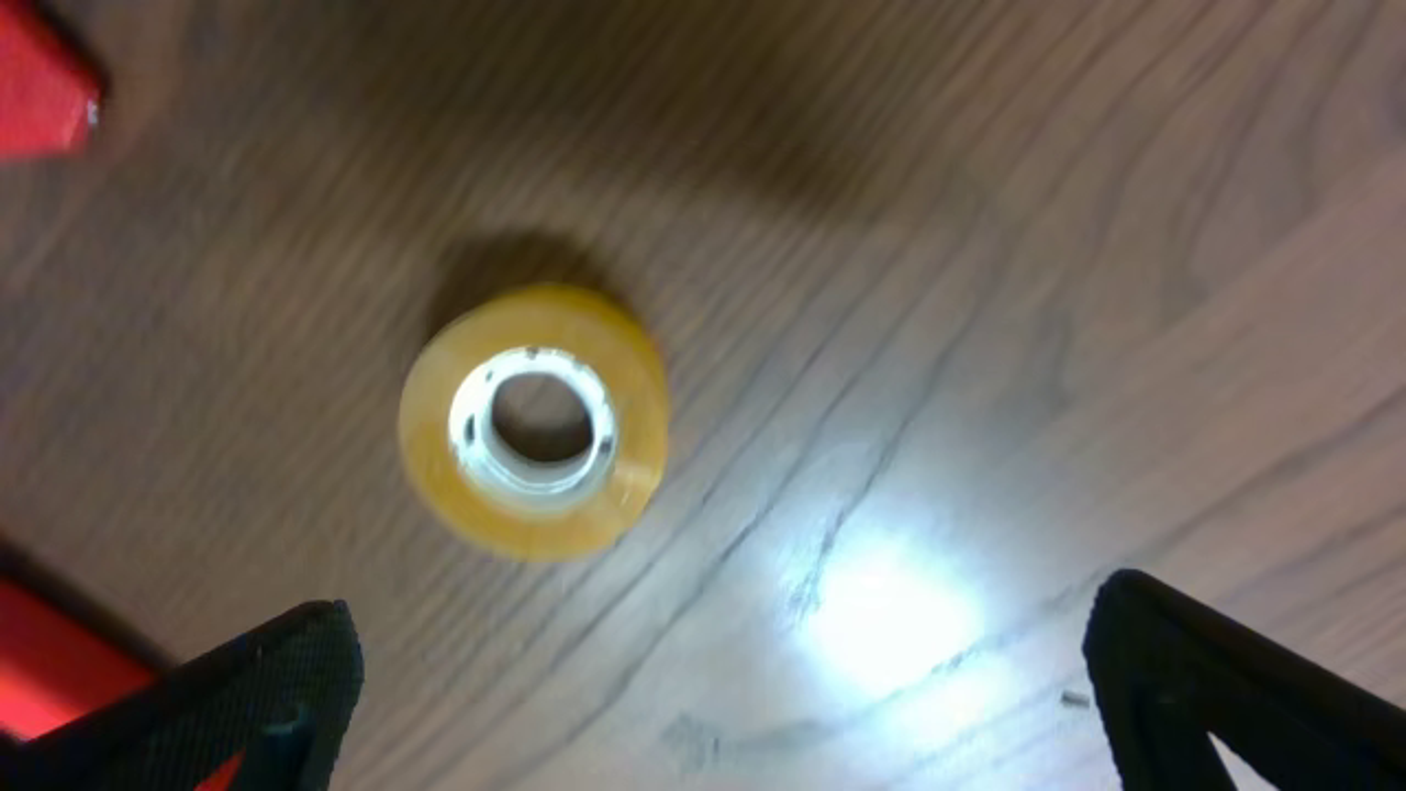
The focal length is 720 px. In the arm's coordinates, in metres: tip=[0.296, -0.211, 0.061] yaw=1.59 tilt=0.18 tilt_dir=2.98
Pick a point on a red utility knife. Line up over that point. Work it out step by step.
Red utility knife: pixel (51, 88)
Where the gripper would land: (688, 462)
Error right in the picture ≈ -0.122 m
Error up in the picture ≈ 0.078 m
Picture right, in the arm's axes = (cos(yaw), sin(yaw)) = (cos(1.59), sin(1.59)) = (-0.019, 1.000)
Picture up, in the arm's axes = (-sin(yaw), cos(yaw)) = (-1.000, -0.019)
Move = error right × picture right + error up × picture up = -0.122 × (-0.019, 1.000) + 0.078 × (-1.000, -0.019) = (-0.076, -0.123) m
New position = tip + move = (0.296, -0.211) + (-0.076, -0.123) = (0.220, -0.334) m
Length of the move = √((-0.076)² + (-0.123)²) = 0.145 m
Lined up before the move (within 0.02 m)? 0.145 ≥ 0.02, so no
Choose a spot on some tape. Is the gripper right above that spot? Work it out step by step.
Tape: pixel (534, 508)
Where the gripper would land: (688, 462)
Error right in the picture ≈ -0.033 m
Error up in the picture ≈ -0.004 m
Picture right, in the arm's axes = (cos(yaw), sin(yaw)) = (cos(1.59), sin(1.59)) = (-0.019, 1.000)
Picture up, in the arm's axes = (-sin(yaw), cos(yaw)) = (-1.000, -0.019)
Move = error right × picture right + error up × picture up = -0.033 × (-0.019, 1.000) + (-0.004) × (-1.000, -0.019) = (0.005, -0.033) m
New position = tip + move = (0.296, -0.211) + (0.005, -0.033) = (0.301, -0.244) m
Length of the move = √(0.005² + (-0.033)²) = 0.033 m
Lined up (within 0.02 m)? 0.033 ≥ 0.02, so no
